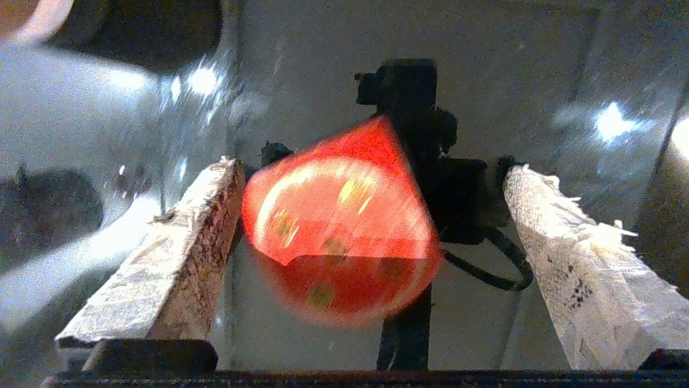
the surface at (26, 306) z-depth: 0.185 m
